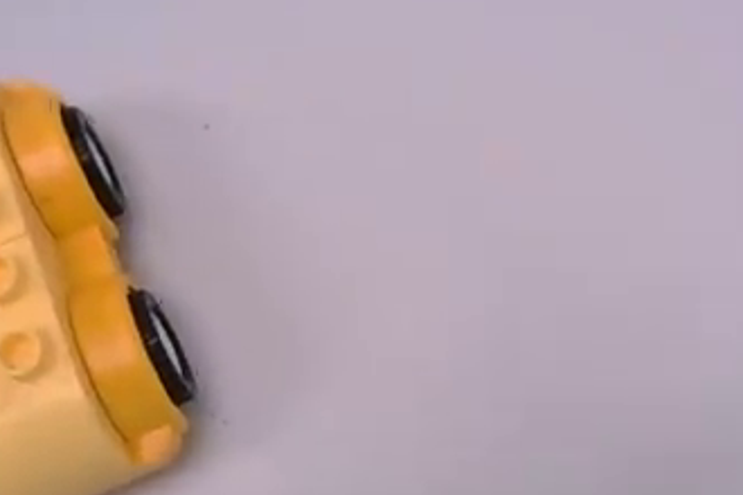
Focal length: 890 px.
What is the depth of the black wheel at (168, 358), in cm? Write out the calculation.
Real size ≈ 2.6 cm
Edges: (135, 292), (190, 402)
Size in the image = √((190 - 135)² + (402 - 292)²) = 123 px
Distance = focal length · real size / size in the image = 890 · 2.6 / 123 = 18.8 cm
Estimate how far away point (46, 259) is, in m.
0.172
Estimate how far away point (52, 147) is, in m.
0.182
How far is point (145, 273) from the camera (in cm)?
20.7
